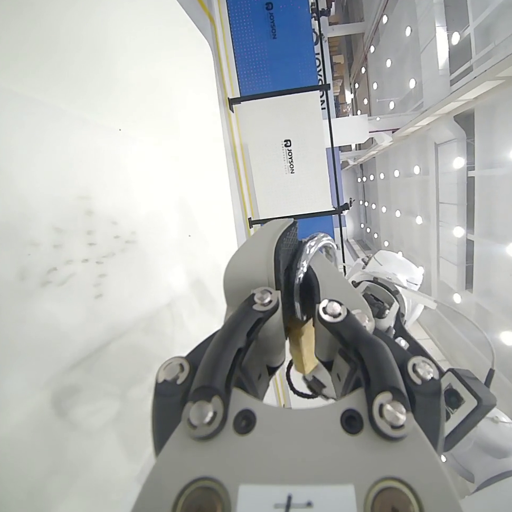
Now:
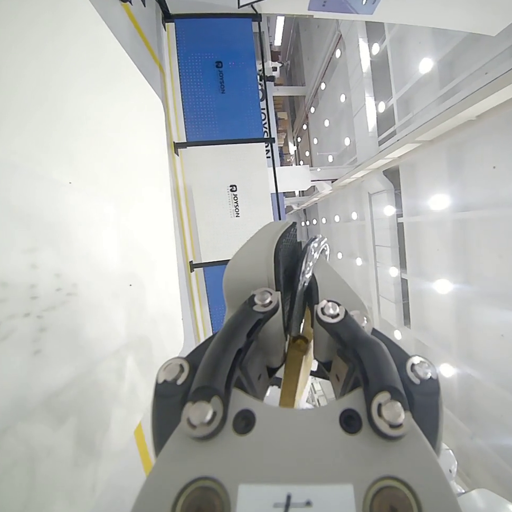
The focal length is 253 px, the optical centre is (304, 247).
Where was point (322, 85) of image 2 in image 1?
[384, 19]
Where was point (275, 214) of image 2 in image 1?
[330, 170]
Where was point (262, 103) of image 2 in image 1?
[316, 47]
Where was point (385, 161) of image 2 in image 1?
[456, 104]
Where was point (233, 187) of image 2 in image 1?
[287, 141]
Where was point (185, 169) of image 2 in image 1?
[240, 126]
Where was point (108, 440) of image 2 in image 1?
hidden
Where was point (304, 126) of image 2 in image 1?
[363, 70]
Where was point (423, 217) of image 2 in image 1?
[498, 169]
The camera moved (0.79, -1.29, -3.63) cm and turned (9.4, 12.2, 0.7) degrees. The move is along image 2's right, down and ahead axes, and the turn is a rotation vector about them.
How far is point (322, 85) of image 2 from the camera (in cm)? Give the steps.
In image 1: (384, 19)
Lens distortion: too large to triangulate
Estimated depth ≈ 717.4 cm
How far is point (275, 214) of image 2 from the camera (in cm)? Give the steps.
In image 1: (330, 170)
Lens distortion: small
Without the rotation = (330, 170) rotated by (-9.4, -12.2, -0.7) degrees = (275, 214)
Disparity in x = 275 - 275 = 0 px, too small to triangulate
Estimated depth ≈ 326.6 cm
